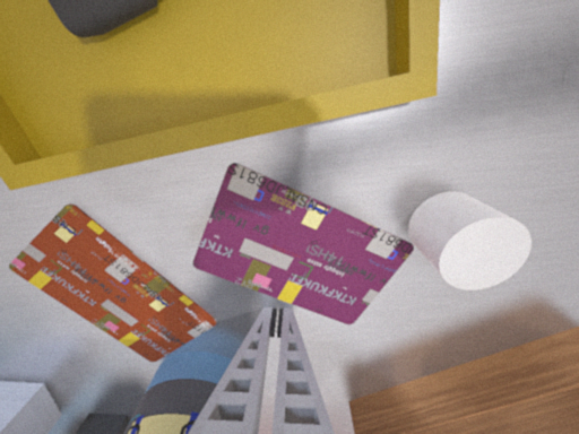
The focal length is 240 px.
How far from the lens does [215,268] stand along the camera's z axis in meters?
0.112

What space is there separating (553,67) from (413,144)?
0.046m

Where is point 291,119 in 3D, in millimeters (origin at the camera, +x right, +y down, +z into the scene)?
(1, -30, 74)

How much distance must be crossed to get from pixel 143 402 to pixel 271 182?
12.7cm

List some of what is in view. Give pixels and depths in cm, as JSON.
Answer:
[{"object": "card", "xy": [296, 246], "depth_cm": 10.6}, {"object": "cap", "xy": [468, 241], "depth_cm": 7.7}]

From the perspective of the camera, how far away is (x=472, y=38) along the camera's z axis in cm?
7.5

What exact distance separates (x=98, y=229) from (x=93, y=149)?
4.2 cm

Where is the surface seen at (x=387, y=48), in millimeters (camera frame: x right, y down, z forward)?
(30, -51, 74)

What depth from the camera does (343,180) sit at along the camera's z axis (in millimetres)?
94

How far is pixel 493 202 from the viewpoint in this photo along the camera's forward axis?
97 millimetres

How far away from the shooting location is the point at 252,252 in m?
0.108

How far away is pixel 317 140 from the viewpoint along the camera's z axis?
0.088 m

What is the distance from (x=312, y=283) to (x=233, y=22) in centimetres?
10.2

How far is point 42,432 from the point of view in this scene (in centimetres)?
15.1

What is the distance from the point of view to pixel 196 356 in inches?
5.30
